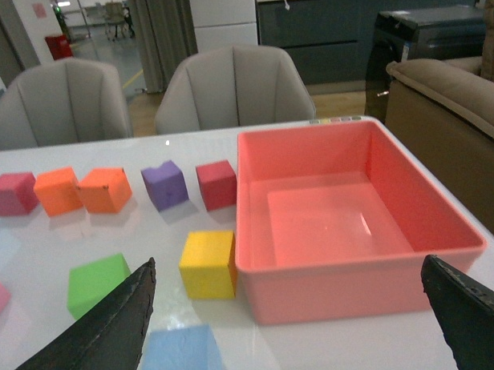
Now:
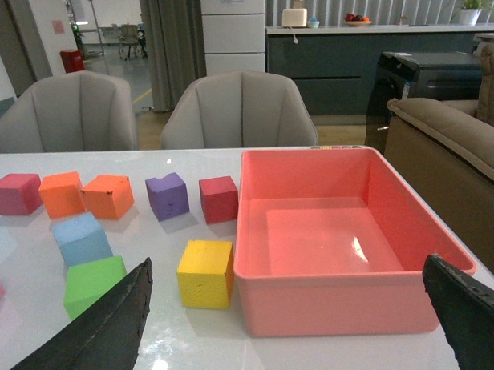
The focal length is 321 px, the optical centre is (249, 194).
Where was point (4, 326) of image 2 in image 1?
[13, 330]
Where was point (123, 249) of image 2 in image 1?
[124, 244]
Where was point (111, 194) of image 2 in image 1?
[108, 188]
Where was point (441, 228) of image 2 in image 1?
[448, 203]
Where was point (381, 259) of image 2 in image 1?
[387, 238]
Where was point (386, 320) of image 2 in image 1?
[395, 301]
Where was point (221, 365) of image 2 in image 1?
[231, 356]
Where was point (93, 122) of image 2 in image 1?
[84, 112]
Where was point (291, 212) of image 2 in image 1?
[292, 192]
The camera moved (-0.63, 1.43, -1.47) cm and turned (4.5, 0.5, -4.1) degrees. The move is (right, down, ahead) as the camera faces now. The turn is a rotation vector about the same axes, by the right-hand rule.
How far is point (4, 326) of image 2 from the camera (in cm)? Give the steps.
In image 1: (13, 330)
Lens distortion: small
Corrected for the turn = (13, 330) rotated by (-4.5, -0.5, 4.1) degrees = (-10, 343)
Shift in y = 343 - 326 = 17 px
Pixels from centre = 343 - 194 = 149 px
Depth = (focal length × move down - pixels from centre × move ahead) / shift = (321 × 1.43 - 149 × (-1.47)) / 17 = (459.03 - (-219.03)) / 17 = 678.06 / 17 = 39.9 cm
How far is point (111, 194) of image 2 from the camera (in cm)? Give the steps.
In image 1: (108, 188)
Lens distortion: small
Corrected for the turn = (108, 188) rotated by (-4.5, -0.5, 4.1) degrees = (104, 203)
Shift in y = 203 - 194 = 9 px, too small to triangulate
Depth ≈ 55.3 cm
